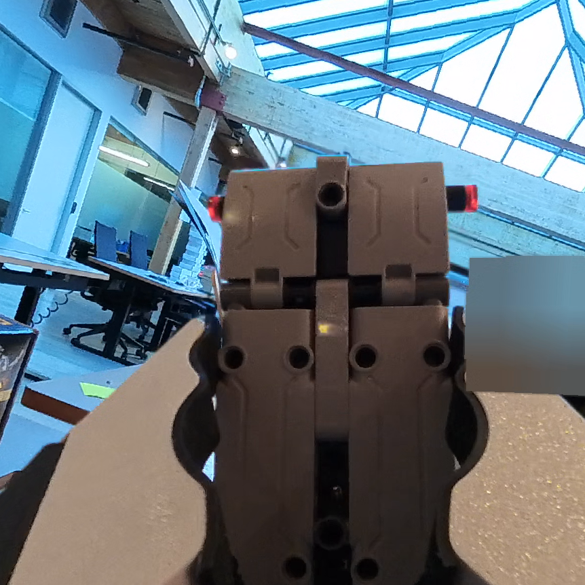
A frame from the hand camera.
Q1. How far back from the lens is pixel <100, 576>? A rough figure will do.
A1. 3 in

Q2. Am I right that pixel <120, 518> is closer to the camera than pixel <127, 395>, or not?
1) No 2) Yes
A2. 2

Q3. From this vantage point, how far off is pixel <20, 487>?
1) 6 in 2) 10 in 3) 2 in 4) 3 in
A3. 4

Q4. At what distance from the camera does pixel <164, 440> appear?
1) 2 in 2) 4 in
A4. 2

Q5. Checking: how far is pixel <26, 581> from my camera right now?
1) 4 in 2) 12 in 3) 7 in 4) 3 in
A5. 4

